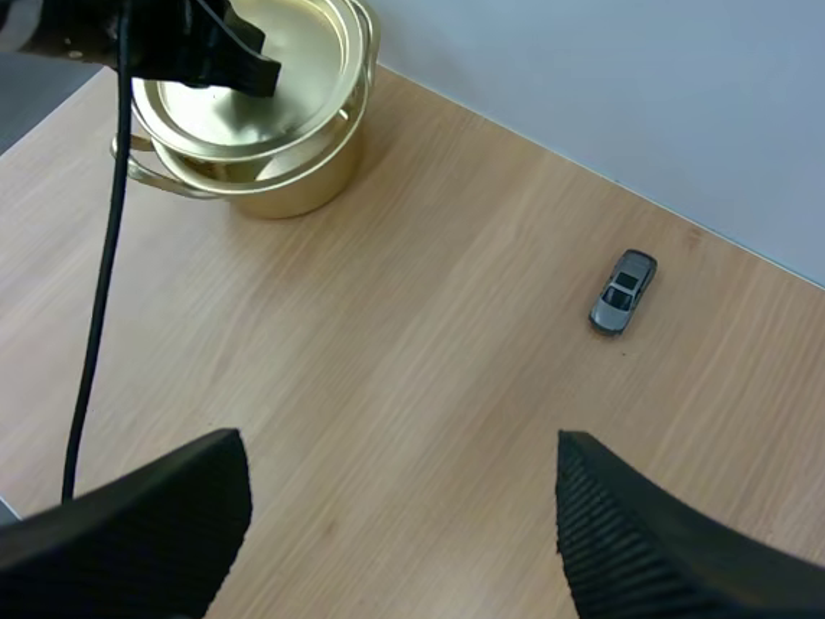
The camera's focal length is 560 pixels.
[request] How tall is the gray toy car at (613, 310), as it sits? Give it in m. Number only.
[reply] 0.021
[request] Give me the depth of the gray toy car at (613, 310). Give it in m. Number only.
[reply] 0.387
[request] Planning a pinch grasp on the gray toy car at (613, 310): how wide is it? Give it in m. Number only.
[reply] 0.023
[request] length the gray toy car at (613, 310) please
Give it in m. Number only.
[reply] 0.065
